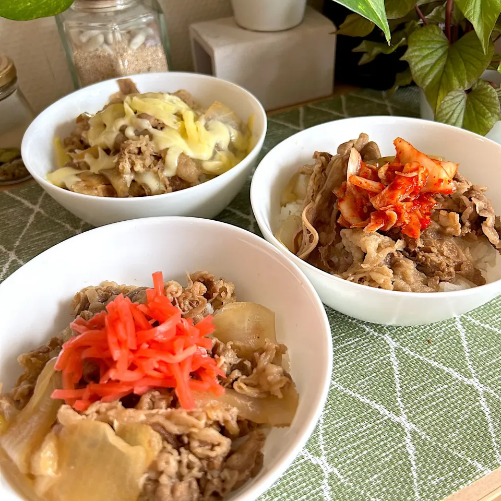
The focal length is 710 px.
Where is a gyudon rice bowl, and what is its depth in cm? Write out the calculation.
Location: (148, 144)
Opposite edges: (56, 158), (249, 130)
Apparent size = √((249 − 56)² + (158 − 130)²) = 195 px
Actual size ≈ 12.4 cm
Depth = focal length × actual size / apparent size = 710 × 12.4 / 195 = 45.1 cm
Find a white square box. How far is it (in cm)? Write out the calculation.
Location: (270, 58)
Opposite edges: (191, 48), (333, 67)
Apparent size = √((333 − 191)² + (67 − 48)²) = 143 px
Actual size ≈ 11.3 cm
Depth = focal length × actual size / apparent size = 710 × 11.3 / 143 = 56.1 cm
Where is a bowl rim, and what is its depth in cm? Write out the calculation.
Location: (171, 194)
Opposite edges: (21, 151), (267, 128)
Apparent size = √((267 − 21)² + (151 − 128)²) = 247 px
Actual size ≈ 15.9 cm
Depth = focal length × actual size / apparent size = 710 × 15.9 / 247 = 45.7 cm
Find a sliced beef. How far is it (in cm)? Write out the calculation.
Location: (444, 258)
Opposite edges: (421, 246), (485, 281)
Apparent size = √((485 − 421)² + (281 − 246)²) = 73 px
Actual size ≈ 4.1 cm
Depth = focal length × actual size / apparent size = 710 × 4.1 / 73 = 39.9 cm
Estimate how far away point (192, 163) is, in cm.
44.5
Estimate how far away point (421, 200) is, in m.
0.405
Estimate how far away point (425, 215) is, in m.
0.404
